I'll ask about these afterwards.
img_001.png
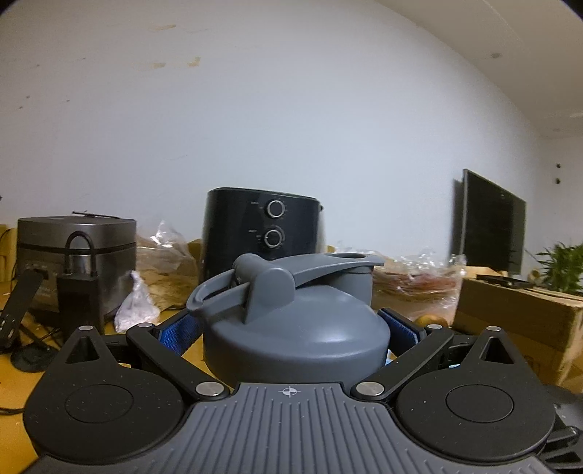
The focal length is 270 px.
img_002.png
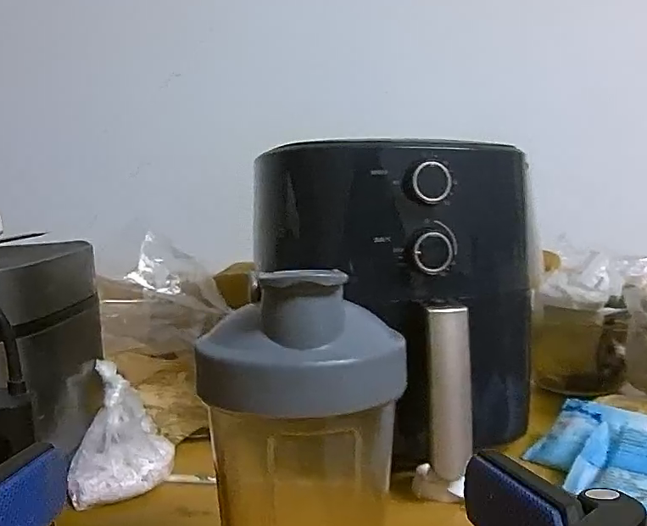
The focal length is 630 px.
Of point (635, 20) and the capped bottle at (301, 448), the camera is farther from point (635, 20).
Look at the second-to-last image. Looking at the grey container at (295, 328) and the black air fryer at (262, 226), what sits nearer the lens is the grey container.
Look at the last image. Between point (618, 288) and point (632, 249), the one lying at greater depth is point (632, 249).
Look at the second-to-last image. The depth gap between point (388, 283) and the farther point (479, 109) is 81.9 cm.
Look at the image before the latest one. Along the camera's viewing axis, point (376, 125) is 110.0 cm out.
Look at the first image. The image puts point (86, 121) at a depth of 71.7 cm.
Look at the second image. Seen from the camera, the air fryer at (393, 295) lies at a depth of 50.4 cm.
